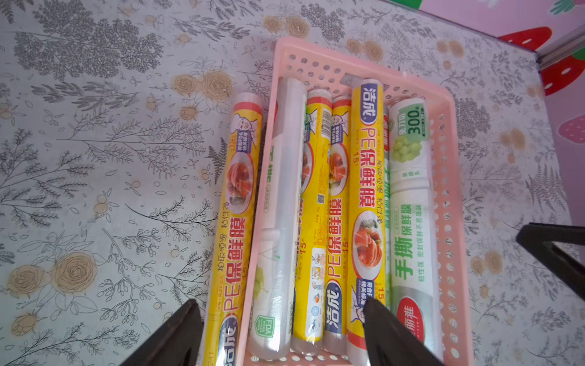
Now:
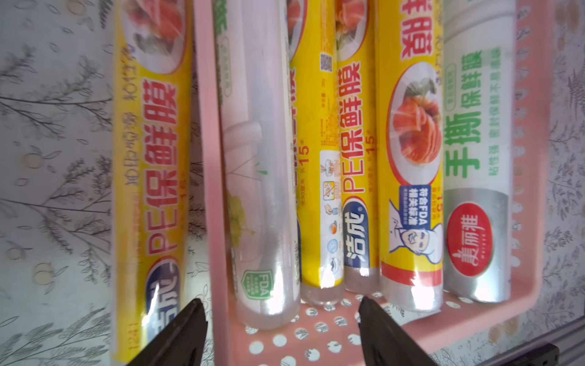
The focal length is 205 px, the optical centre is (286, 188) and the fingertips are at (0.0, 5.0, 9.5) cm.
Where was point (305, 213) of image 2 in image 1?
[300, 284]
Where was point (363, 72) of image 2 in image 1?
[343, 204]
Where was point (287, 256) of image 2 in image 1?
[284, 310]
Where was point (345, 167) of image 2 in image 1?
[329, 259]
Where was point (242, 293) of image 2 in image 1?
[254, 330]
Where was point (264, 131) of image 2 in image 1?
[281, 234]
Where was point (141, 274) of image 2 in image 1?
[218, 322]
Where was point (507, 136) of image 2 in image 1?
[429, 257]
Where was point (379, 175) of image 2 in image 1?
[348, 268]
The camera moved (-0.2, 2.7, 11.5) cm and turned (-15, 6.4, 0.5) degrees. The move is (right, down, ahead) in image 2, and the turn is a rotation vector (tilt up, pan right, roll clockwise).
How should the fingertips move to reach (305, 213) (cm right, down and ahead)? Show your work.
Match in image 1: (300, 284)
Lens distortion: small, but non-square pixels can throw off triangulation
Estimated depth ≈ 14.5 cm
Right of the camera ≈ 1.4 cm
Down from the camera ≈ 1.6 cm
Offset = (right, down, depth) - fingertips = (1.4, 1.6, 14.5) - (0.0, 5.0, 9.5) = (1.4, -3.4, 5.0) cm
Would the fingertips close on that exact spot? no
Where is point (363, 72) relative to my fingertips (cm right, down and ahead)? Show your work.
Match in image 1: (343, 204)
Lens distortion: small, but non-square pixels can throw off triangulation
Estimated depth ≈ 14.9 cm
Right of the camera ≈ 5.6 cm
Down from the camera ≈ -8.0 cm
Offset = (right, down, depth) - fingertips = (5.6, -8.0, 14.9) - (0.0, 5.0, 9.5) = (5.6, -13.0, 5.4) cm
Would the fingertips close on that exact spot? no
